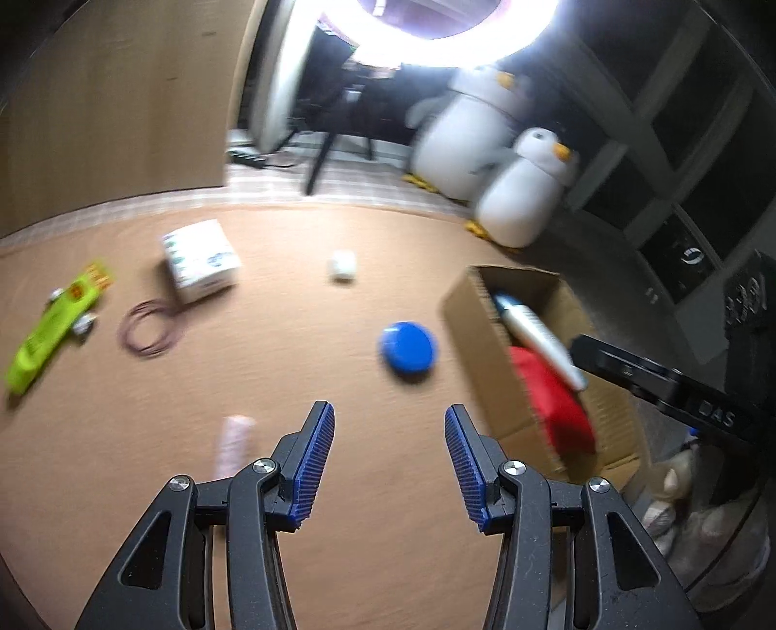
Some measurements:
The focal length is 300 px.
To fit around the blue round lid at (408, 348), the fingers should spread 5.0 cm.
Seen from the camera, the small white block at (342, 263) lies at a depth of 29.1 cm.
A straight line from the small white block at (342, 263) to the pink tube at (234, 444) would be 19.6 cm long.
